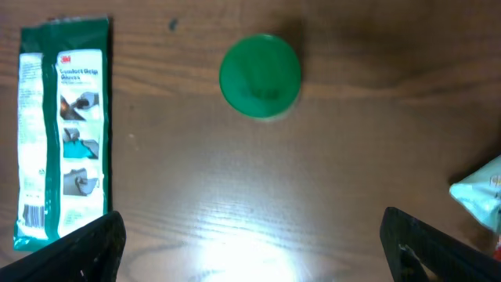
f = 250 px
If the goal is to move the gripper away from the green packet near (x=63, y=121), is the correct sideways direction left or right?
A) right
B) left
A
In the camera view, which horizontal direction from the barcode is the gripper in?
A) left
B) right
B
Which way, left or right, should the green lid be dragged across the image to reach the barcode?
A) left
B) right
A
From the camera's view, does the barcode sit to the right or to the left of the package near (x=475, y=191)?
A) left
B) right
A
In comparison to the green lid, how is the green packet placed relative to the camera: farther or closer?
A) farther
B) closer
A
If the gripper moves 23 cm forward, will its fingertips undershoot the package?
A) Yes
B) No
B
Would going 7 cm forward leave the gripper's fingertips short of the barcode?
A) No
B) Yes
B
